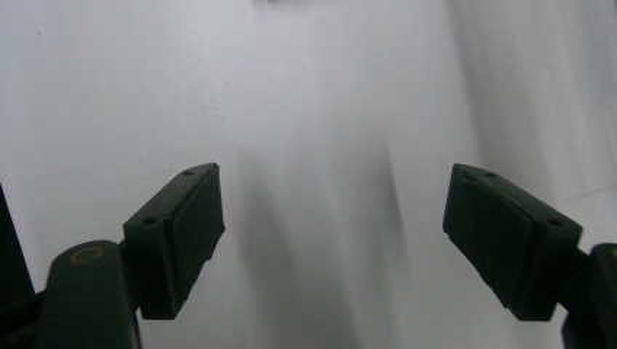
proximity winner the surface at column 226, row 41 vs the surface at column 186, row 224 = the surface at column 186, row 224
proximity winner the surface at column 315, row 246 vs the surface at column 194, row 195 = the surface at column 194, row 195
proximity winner the surface at column 587, row 189 vs the surface at column 459, row 167 = the surface at column 459, row 167
the surface at column 173, row 181 z distance from camera = 8.3 centimetres
direct distance the surface at column 587, row 189–the surface at column 173, row 181 = 15.6 centimetres
3D dist the surface at column 186, row 224 to the surface at column 194, row 195 = 0.8 centimetres
